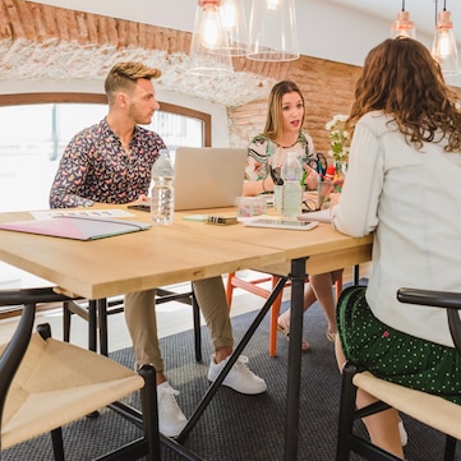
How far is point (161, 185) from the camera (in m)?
1.74
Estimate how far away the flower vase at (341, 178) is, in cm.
251.4
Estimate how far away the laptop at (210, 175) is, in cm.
192.5
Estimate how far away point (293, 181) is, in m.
1.81
